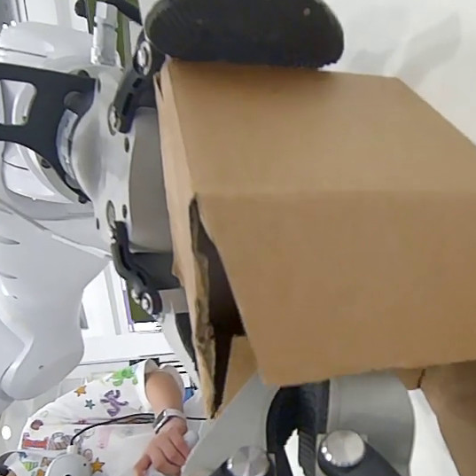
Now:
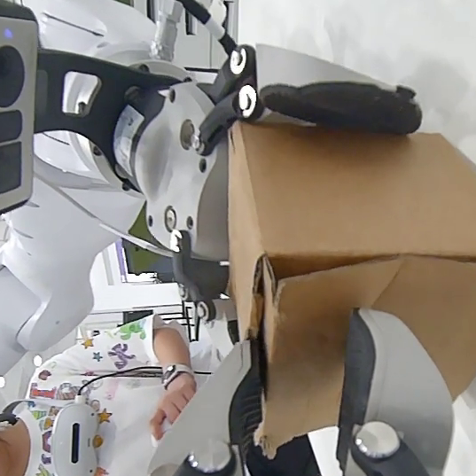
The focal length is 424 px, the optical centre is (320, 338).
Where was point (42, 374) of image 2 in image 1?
[35, 424]
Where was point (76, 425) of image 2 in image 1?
out of view
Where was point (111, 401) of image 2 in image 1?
[103, 450]
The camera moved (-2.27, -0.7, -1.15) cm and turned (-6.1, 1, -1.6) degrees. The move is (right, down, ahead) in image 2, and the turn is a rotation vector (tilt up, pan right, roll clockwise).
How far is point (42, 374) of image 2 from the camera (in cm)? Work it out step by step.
Same point in image 1: (35, 424)
Lens distortion: too large to triangulate
Estimated depth: about 85.6 cm
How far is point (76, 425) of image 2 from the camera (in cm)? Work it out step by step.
Same point in image 1: out of view, so can't triangulate
Estimated depth: about 80.0 cm
